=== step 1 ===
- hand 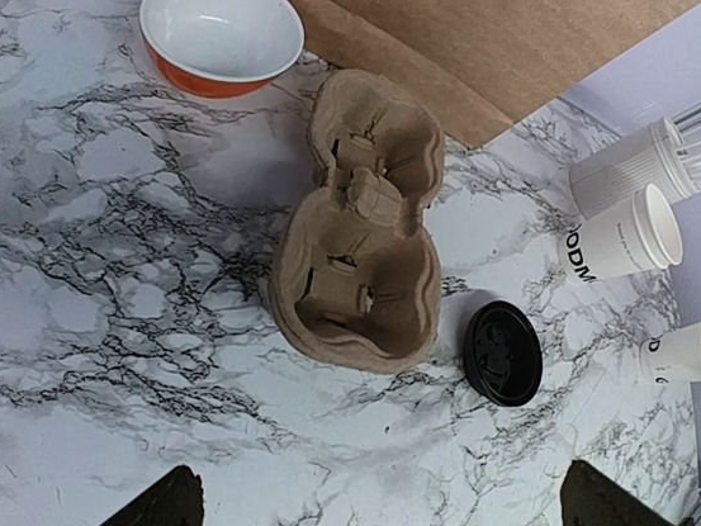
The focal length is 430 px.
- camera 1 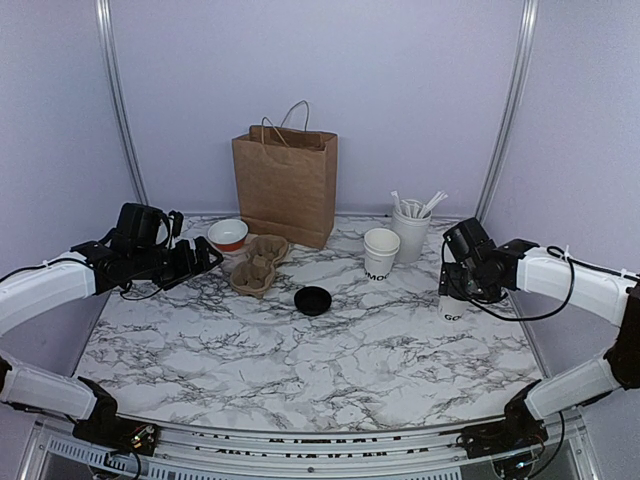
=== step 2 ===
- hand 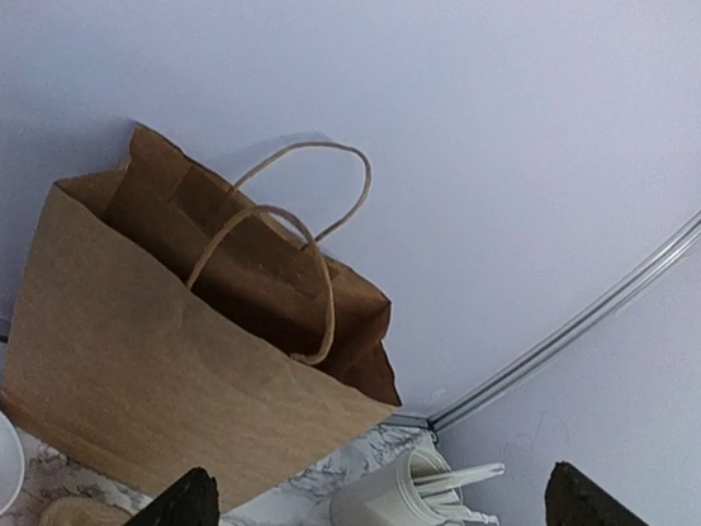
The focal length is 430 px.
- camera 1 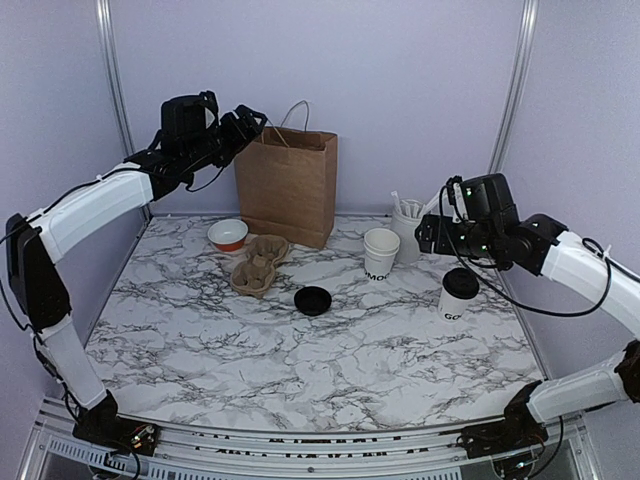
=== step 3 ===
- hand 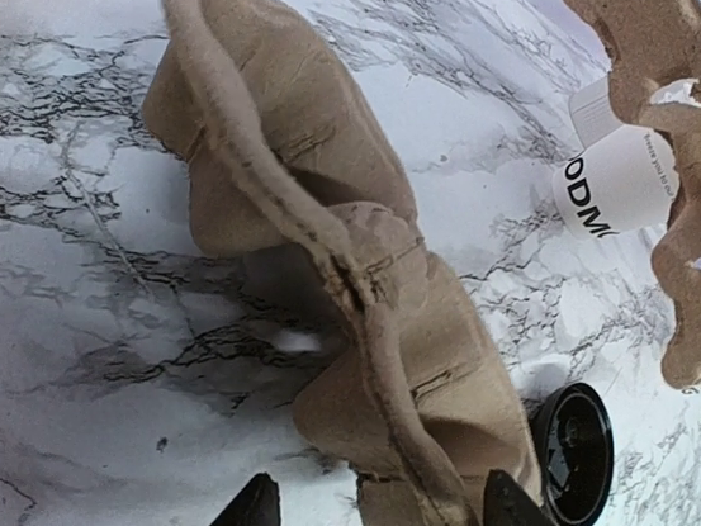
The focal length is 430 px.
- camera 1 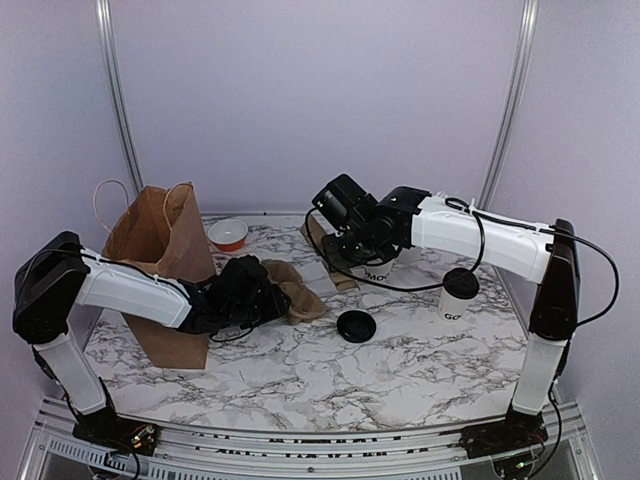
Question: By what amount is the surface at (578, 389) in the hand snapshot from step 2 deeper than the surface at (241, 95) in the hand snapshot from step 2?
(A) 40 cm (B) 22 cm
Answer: (A) 40 cm

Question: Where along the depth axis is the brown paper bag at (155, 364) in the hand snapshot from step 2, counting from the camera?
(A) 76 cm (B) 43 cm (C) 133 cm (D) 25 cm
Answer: (D) 25 cm

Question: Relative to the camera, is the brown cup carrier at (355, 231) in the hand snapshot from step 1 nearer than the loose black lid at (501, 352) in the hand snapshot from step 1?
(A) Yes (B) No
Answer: (A) Yes

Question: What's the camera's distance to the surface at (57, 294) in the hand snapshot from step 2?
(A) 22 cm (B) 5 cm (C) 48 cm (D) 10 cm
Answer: (A) 22 cm

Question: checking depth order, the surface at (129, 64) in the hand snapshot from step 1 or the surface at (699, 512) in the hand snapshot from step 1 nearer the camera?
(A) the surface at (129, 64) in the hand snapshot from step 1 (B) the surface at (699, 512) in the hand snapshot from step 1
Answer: (A) the surface at (129, 64) in the hand snapshot from step 1

